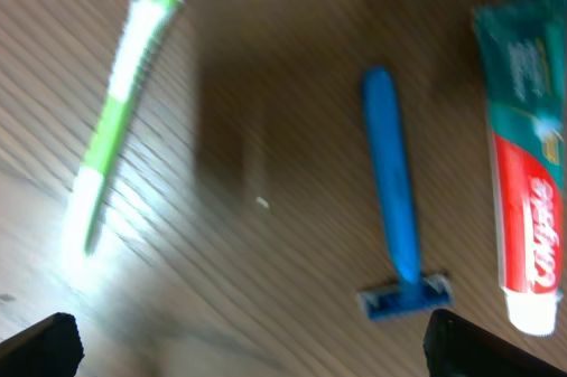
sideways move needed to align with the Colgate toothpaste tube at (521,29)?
10.6cm to the right
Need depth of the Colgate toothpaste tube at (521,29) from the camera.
13.6cm
